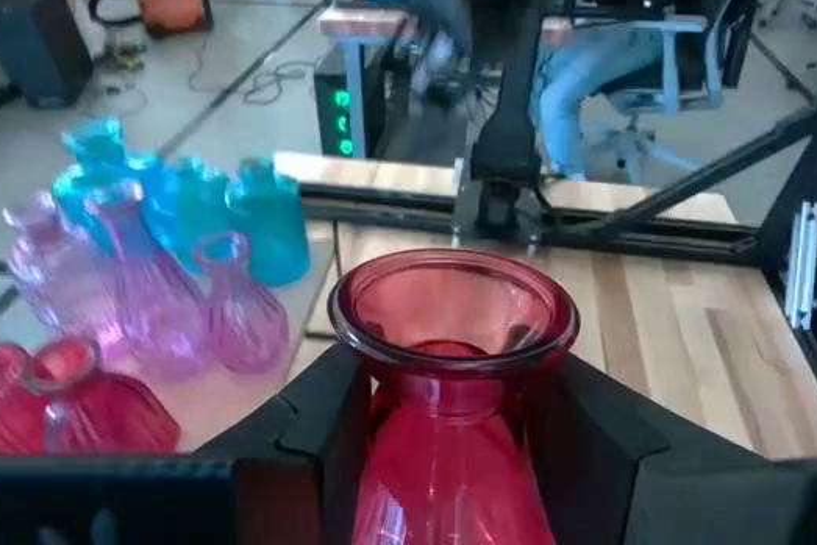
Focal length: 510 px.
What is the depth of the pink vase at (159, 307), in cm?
36.4
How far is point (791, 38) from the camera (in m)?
3.842
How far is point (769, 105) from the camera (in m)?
3.015
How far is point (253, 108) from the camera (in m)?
2.920
